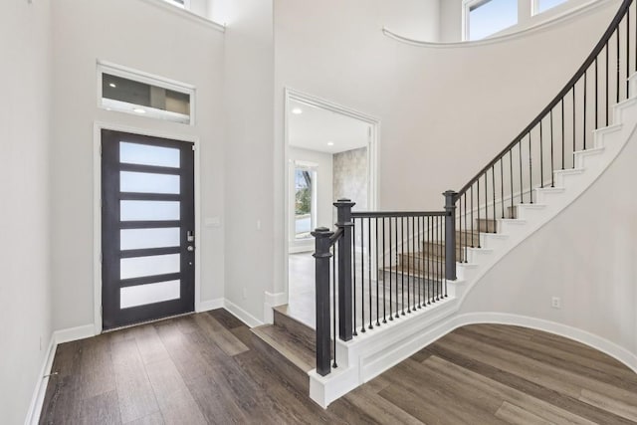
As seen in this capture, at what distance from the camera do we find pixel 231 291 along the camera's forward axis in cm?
371

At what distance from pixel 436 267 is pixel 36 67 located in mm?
4454

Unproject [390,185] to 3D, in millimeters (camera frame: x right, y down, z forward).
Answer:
(1111, -414, 4164)

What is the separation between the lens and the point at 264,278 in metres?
3.06

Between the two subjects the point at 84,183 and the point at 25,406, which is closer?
the point at 25,406

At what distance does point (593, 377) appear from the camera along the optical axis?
7.02 ft

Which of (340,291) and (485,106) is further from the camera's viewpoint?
(485,106)

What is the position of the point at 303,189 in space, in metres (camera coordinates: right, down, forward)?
(-0.43, -0.63, 7.50)

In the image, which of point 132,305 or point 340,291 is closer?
point 340,291

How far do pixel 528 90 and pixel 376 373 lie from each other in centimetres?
454

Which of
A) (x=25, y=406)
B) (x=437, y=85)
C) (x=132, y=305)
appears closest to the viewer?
(x=25, y=406)

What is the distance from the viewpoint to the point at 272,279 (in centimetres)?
294

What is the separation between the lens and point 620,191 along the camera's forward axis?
2.45 metres

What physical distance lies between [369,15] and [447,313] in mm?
4014

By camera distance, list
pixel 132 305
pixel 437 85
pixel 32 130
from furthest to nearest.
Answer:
pixel 437 85 → pixel 132 305 → pixel 32 130

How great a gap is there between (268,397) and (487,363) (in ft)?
6.15

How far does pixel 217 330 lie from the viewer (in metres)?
3.10

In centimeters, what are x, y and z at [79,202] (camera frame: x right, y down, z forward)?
(-256, -11, 290)

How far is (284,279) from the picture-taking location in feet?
9.80

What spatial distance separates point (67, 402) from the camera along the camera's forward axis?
6.47 feet

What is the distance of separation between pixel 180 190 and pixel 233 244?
0.98m

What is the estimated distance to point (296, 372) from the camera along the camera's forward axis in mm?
2188

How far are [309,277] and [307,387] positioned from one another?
2.29 m
